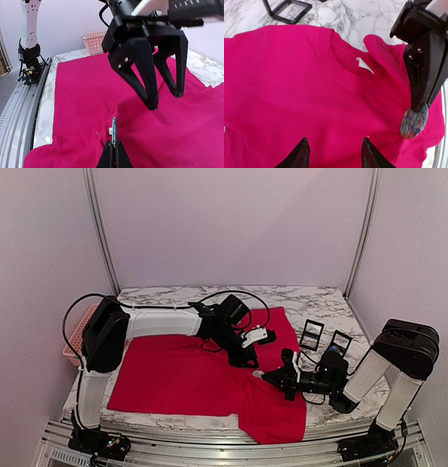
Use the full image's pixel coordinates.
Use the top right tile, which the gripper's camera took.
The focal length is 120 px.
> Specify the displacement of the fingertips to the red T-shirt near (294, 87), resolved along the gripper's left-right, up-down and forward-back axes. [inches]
Go 2.5in to the left, 0.1in up and 3.8in forward.
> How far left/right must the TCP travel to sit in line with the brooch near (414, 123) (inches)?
Roughly 3.0in to the right for the brooch near (414, 123).
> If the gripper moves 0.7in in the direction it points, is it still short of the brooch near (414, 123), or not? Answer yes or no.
no
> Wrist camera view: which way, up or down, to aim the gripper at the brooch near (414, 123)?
It's up.
